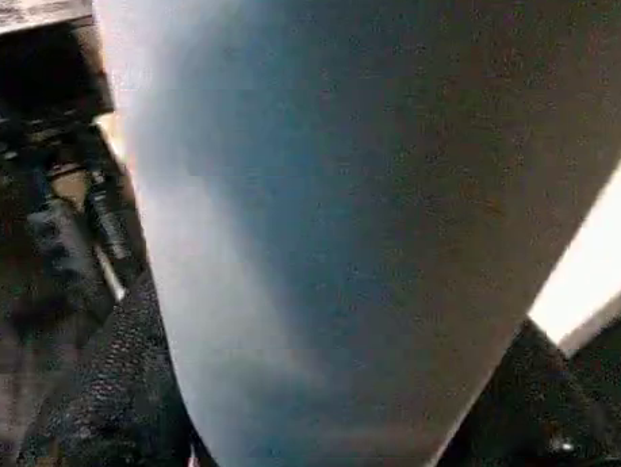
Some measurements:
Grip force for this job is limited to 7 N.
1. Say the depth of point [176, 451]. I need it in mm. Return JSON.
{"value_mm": 75}
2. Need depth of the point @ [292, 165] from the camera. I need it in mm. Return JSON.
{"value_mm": 44}
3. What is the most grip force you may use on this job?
7 N
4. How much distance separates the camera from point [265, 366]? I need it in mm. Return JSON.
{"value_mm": 62}
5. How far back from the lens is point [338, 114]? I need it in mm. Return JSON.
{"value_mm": 41}
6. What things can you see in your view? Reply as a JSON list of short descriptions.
["large smooth object tapering downwards", "dark textured object at the lower left", "dark cluttered items on the left", "bright white area on the right", "dark object at the lower right"]
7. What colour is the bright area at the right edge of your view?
White
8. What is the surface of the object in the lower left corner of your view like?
Bumpy and pebbled
